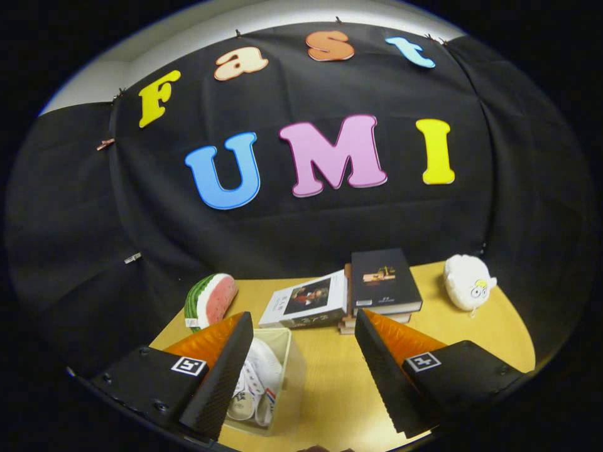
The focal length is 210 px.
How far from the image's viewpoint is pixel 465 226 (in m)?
0.727

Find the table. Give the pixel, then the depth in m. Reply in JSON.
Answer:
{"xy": [331, 383], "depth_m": 0.321}

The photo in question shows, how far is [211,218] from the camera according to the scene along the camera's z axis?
864mm

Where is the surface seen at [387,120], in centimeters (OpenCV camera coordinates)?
(32.3, -46.5, 63.6)

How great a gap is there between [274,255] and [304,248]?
139 millimetres

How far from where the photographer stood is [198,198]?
84.1 cm

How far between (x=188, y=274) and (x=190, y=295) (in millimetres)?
446

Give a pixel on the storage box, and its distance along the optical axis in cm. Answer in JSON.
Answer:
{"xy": [288, 377], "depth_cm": 25.2}

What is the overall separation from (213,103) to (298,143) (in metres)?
0.452

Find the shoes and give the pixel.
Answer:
(256,383)

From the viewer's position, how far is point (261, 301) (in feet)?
2.255

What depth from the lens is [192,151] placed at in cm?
76.9

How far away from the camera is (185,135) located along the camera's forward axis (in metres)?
0.745

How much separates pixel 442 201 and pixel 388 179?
270 millimetres

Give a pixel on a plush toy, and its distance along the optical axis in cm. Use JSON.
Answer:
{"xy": [468, 282], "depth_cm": 40.2}

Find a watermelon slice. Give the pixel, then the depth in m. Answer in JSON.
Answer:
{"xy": [210, 300], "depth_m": 0.568}

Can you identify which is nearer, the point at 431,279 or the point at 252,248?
the point at 431,279

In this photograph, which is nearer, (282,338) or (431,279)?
(282,338)

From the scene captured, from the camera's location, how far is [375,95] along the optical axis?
23.77 inches

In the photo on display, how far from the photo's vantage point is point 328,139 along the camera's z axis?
69.6cm

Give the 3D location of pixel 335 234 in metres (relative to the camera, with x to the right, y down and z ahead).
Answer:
(0.137, 0.038, 0.816)

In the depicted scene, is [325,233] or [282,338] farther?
[325,233]
